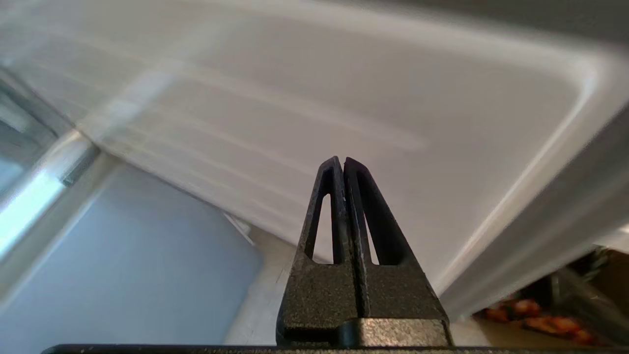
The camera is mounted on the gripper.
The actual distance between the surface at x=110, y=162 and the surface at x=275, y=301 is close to 78.7 cm.
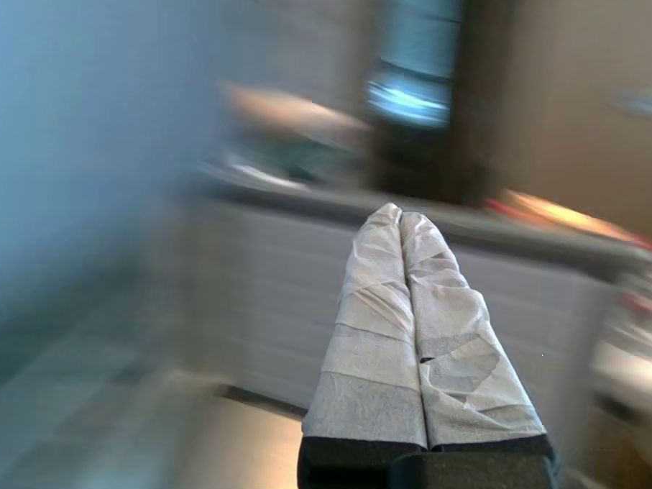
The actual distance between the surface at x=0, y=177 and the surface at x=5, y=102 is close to 4.6 cm.
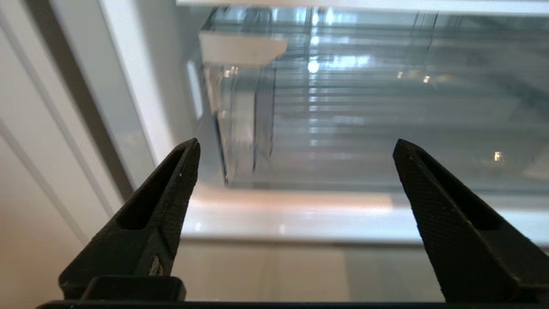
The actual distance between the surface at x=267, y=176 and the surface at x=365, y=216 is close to 10.3 cm.
